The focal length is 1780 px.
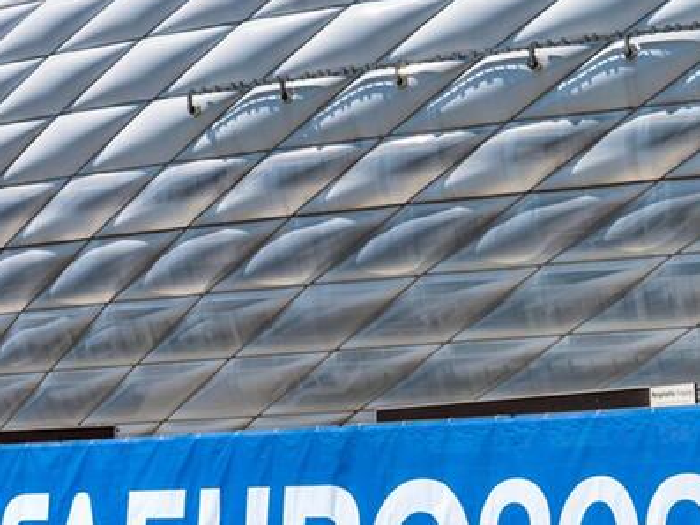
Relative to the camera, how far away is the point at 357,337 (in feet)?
97.2

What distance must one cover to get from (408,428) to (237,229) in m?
19.5

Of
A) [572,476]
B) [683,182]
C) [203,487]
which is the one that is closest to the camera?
[572,476]

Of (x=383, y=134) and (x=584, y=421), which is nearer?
(x=584, y=421)

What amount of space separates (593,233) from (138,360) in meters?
8.97

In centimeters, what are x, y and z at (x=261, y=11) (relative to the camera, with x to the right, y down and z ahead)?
(-149, -427, 3051)

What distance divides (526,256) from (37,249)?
373 inches

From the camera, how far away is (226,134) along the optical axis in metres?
30.3

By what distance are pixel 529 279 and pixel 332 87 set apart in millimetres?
4651

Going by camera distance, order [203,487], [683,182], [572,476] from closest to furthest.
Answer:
1. [572,476]
2. [203,487]
3. [683,182]

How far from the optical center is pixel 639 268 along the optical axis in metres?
27.1

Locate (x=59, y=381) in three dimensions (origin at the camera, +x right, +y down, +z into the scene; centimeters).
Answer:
(-522, 215, 3284)

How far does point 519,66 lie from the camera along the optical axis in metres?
27.8

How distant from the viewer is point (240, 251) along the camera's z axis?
3038 cm

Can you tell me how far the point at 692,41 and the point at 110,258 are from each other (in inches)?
437

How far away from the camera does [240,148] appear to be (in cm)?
3023

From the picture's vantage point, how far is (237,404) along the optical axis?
31.1 m

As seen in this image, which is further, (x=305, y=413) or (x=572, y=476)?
(x=305, y=413)

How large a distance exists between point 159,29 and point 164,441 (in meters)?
19.8

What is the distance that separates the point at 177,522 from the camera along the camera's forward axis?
12.4m

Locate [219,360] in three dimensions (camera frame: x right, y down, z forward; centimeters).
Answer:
(-223, 169, 3103)

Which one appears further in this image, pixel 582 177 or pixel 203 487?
pixel 582 177

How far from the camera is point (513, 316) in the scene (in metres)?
28.2
